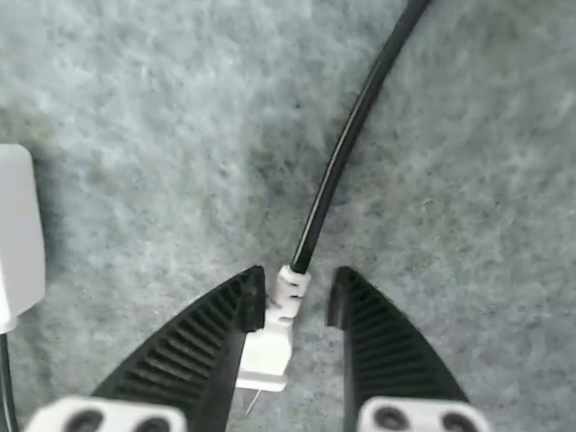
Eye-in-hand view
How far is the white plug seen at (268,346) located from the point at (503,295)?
Approx. 3 inches
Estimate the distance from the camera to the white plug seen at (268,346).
Approx. 5 inches
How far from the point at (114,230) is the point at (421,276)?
Approx. 4 inches
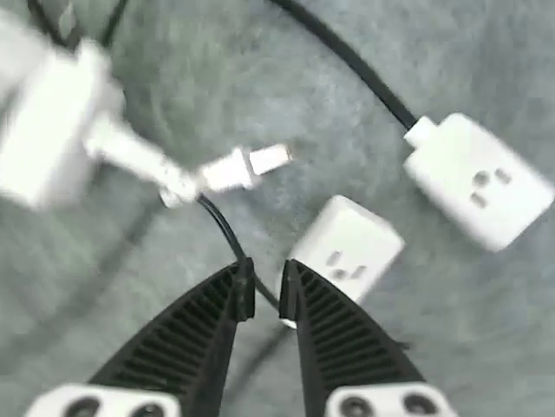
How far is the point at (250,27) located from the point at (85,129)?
Approx. 3 inches
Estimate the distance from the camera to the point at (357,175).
Approx. 7 inches
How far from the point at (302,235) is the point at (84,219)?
Approx. 4 inches
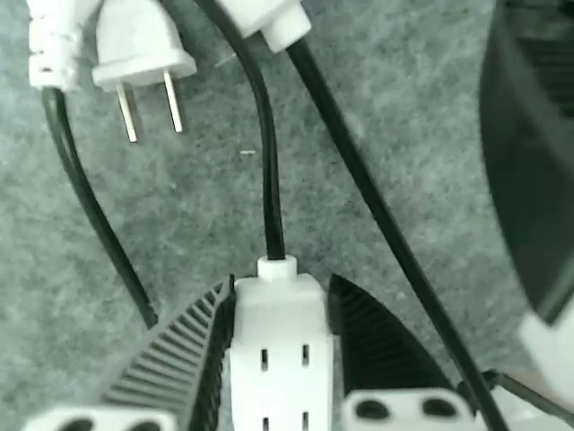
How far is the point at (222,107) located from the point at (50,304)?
Approx. 3 inches
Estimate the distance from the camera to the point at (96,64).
Approx. 4 inches
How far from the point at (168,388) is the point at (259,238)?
Approx. 2 inches
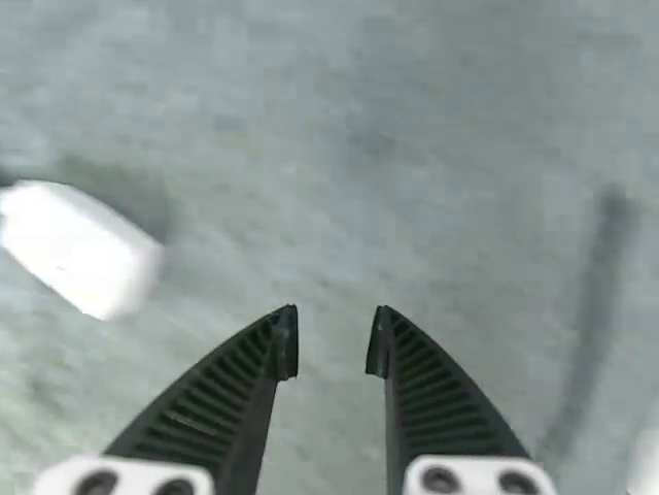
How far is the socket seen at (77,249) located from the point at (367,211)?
Approx. 4 inches
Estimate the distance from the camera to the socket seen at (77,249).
Approx. 7 inches
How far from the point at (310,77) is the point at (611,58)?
Approx. 5 inches
